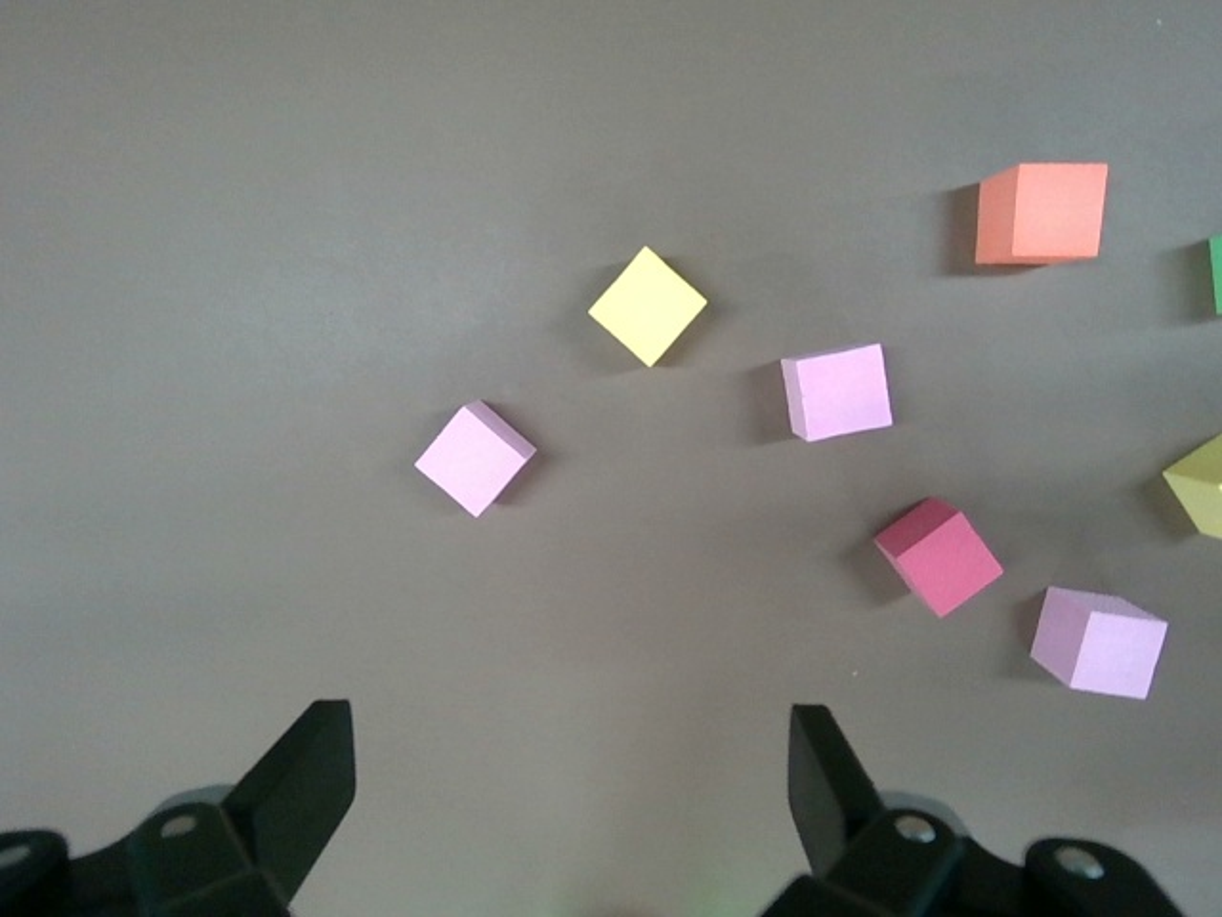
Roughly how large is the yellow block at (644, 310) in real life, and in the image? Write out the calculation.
Real span ≈ 6.1 cm
Edges: (620, 339), (676, 274)
Span in the image = √((676 - 620)² + (339 - 274)²) = 86 px
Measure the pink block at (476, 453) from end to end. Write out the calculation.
Real span ≈ 6.6 cm
Edges: (446, 490), (503, 423)
Span in the image = √((503 - 446)² + (490 - 423)²) = 88 px
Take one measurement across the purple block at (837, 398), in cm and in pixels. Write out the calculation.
Real span ≈ 5.8 cm
Edges: (831, 353), (843, 432)
Span in the image = √((843 - 831)² + (432 - 353)²) = 80 px
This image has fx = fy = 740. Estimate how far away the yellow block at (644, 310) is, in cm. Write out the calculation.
Depth = focal length · real span / span in the image = 740 · 6.1 / 86 = 52.5 cm
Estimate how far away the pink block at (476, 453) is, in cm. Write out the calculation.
Depth = focal length · real span / span in the image = 740 · 6.6 / 88 = 55.5 cm
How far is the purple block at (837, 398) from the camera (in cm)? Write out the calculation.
Depth = focal length · real span / span in the image = 740 · 5.8 / 80 = 53.6 cm
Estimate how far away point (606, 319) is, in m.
0.532
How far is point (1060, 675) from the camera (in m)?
0.582
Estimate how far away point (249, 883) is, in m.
0.085
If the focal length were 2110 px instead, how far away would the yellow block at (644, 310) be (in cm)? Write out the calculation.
Depth = focal length · real span / span in the image = 2110 · 6.1 / 86 = 149.7 cm
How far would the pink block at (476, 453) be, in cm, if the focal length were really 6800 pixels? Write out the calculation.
Depth = focal length · real span / span in the image = 6800 · 6.6 / 88 = 510.0 cm
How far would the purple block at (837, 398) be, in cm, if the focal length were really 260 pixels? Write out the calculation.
Depth = focal length · real span / span in the image = 260 · 5.8 / 80 = 18.9 cm
